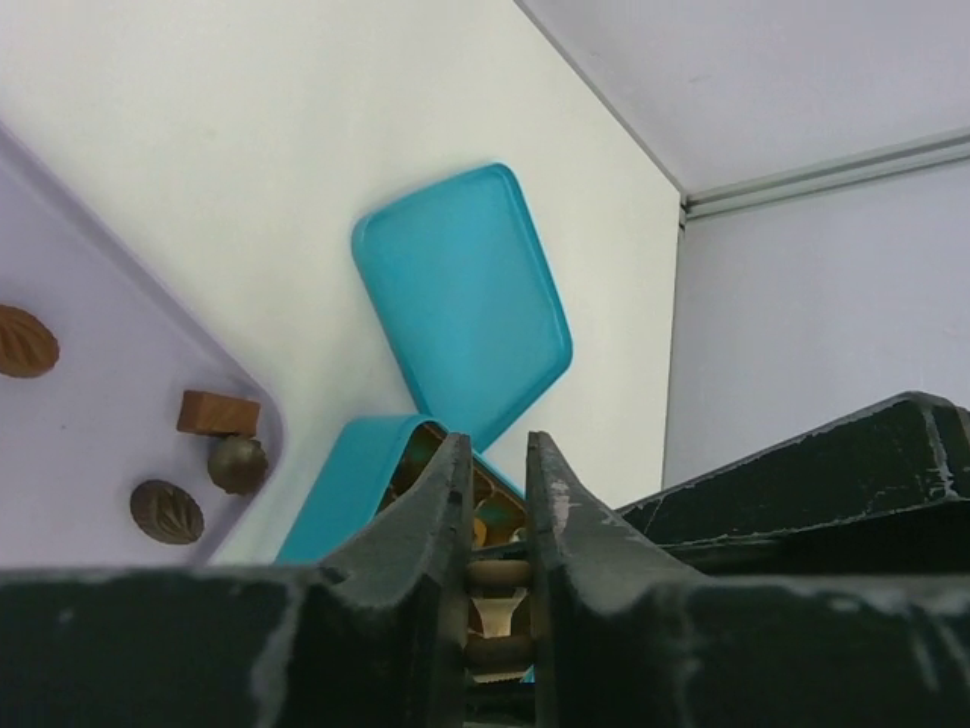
What distance lies between the lilac tray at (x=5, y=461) and the tips of the gripper? Reply in plain English.

Measured from the fingertips, the lilac tray is 233 mm away.

